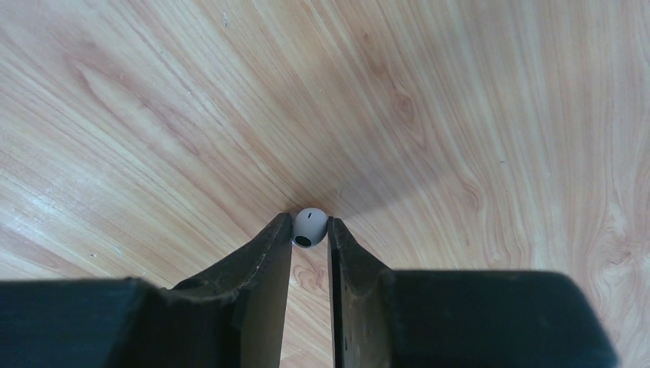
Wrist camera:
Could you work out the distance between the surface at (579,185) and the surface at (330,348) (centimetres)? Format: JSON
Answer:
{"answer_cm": 18.2}
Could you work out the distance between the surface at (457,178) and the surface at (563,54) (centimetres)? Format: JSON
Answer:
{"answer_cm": 5.9}
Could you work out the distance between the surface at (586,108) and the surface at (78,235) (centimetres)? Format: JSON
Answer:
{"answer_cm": 22.4}
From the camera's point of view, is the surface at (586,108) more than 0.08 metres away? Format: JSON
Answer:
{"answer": true}
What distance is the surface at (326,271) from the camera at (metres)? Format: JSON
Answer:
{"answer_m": 0.179}
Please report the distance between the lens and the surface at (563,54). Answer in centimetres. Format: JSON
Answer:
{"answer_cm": 11.7}
